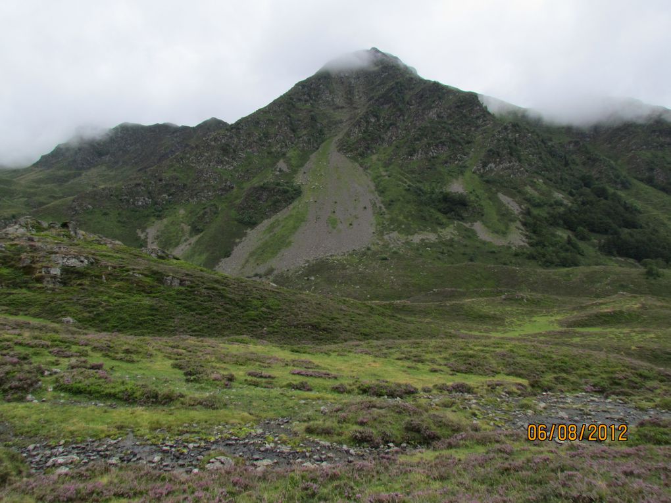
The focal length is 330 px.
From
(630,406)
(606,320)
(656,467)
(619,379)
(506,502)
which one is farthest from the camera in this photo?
(606,320)

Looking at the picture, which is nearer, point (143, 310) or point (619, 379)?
point (619, 379)

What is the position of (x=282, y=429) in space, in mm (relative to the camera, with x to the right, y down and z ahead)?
(-2403, 8060, 15070)

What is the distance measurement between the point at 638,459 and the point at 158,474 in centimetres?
1576

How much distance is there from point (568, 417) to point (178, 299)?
45013mm

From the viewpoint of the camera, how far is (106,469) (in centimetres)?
1045

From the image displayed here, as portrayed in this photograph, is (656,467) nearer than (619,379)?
Yes

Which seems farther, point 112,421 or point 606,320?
point 606,320

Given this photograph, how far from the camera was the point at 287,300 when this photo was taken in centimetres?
5534

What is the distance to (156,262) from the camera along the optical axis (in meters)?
61.9

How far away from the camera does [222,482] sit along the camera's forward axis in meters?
9.96

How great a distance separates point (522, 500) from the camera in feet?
27.2

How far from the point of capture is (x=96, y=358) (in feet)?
72.8

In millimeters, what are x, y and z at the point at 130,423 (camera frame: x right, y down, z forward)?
(-8523, 7169, 13812)

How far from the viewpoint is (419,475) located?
10.6m

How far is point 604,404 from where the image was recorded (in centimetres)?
2262

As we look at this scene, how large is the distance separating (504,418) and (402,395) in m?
5.94

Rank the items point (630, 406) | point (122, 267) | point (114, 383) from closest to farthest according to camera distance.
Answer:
point (114, 383) → point (630, 406) → point (122, 267)

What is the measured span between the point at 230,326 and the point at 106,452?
3236 cm

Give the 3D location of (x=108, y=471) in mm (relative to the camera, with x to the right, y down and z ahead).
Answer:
(-7101, 6864, 10375)

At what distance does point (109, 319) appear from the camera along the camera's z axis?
3816cm

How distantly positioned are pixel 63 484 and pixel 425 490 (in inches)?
398

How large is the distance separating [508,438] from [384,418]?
5.63 meters
